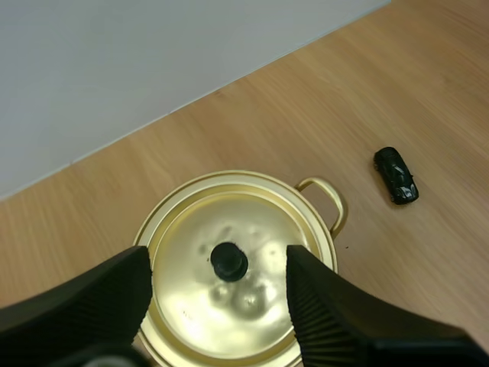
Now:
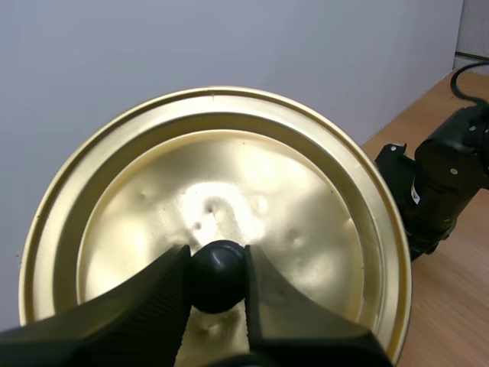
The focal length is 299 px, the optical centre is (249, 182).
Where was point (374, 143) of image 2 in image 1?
[361, 25]
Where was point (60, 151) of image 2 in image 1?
out of view
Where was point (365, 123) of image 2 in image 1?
out of view
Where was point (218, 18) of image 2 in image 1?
out of view
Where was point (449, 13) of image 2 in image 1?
out of view
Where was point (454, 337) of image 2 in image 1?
[419, 291]
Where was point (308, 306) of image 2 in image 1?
on the gripper
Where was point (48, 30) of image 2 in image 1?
out of view
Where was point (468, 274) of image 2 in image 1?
[451, 214]
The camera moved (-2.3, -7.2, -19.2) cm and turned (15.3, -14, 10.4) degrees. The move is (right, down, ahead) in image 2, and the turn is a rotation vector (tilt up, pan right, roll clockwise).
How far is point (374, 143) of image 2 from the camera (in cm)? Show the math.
Match in image 1: (361, 25)
Lens distortion: small
Without the rotation = (361, 25) rotated by (-15.3, 14, -10.4) degrees = (411, 81)
Parallax in y = 81 - 143 = -62 px
Pixels from centre = 81 - 182 = -101 px
Depth = (focal length · move down - pixels from centre · move ahead) / parallax = (299 · (-7.2) - (-101) · (-19.2)) / (-62) = (-2152.8 - 1939.2) / (-62) = -4092 / (-62) = 66.0 cm
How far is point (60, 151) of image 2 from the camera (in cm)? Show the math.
Match in image 1: out of view, so can't triangulate
Depth by eye ≈ 33.2 cm
